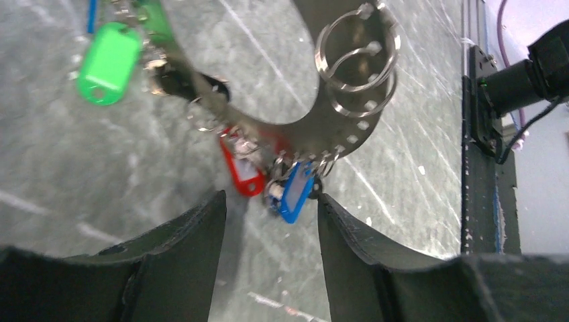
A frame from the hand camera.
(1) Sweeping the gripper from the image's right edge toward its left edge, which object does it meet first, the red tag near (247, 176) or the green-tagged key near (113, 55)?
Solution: the red tag
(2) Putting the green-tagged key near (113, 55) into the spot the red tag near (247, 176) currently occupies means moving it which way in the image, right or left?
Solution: right
